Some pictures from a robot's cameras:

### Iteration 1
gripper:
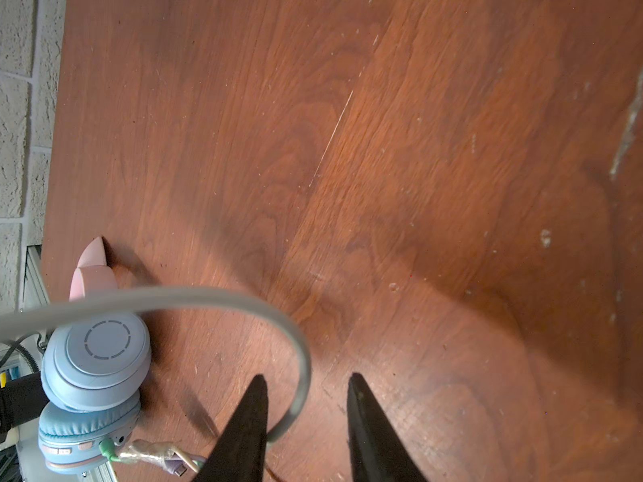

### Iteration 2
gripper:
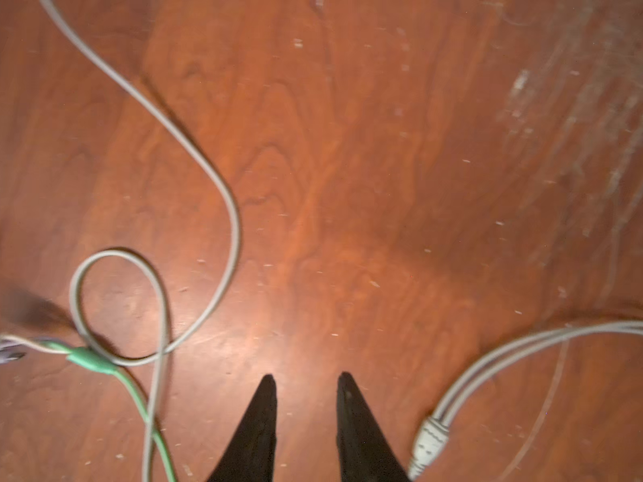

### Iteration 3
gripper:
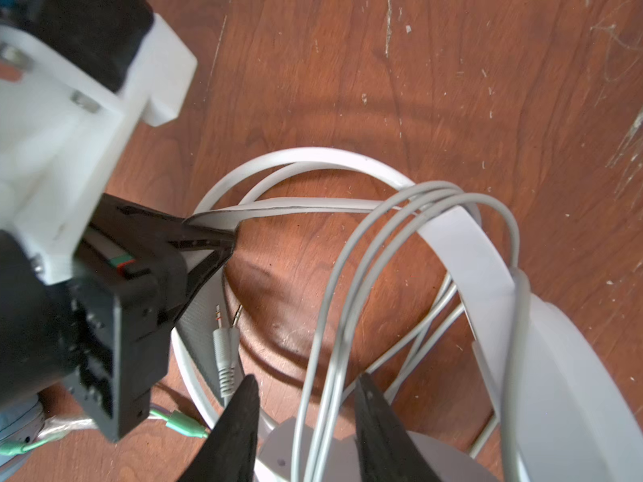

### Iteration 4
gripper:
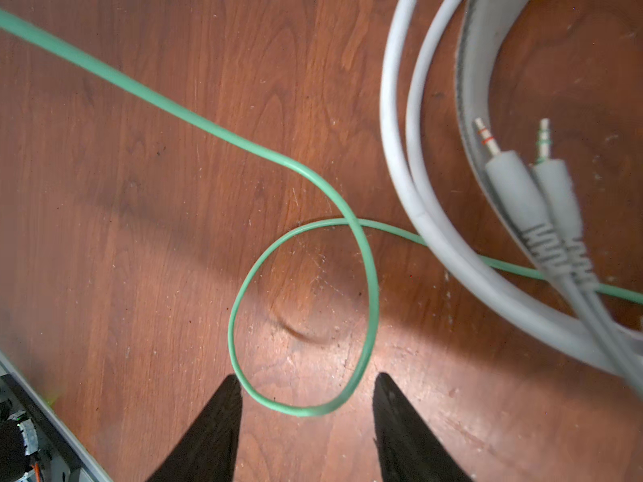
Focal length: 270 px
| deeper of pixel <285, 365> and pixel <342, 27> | Pixel <285, 365> |
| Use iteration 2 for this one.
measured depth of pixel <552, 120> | 17.6 cm |
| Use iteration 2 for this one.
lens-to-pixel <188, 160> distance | 18.5 cm |
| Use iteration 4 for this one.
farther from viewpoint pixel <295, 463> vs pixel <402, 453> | Pixel <295, 463> |
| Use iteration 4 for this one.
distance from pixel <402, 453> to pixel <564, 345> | 5.3 cm |
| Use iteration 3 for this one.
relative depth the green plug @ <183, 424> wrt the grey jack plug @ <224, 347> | 4.7 cm |
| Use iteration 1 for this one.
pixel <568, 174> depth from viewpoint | 10.1 cm |
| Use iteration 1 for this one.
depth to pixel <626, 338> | 9.6 cm |
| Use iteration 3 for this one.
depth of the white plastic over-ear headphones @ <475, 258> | 11.0 cm |
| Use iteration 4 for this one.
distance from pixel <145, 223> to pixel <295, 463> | 20.2 cm |
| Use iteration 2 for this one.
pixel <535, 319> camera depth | 18.4 cm |
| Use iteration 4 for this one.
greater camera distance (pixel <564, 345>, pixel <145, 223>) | Pixel <145, 223> |
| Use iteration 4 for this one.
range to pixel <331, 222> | 15.3 cm |
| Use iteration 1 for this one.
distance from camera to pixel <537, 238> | 10.7 cm |
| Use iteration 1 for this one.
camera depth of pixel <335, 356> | 15.6 cm |
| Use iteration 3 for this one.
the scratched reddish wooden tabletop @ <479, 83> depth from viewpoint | 15.7 cm |
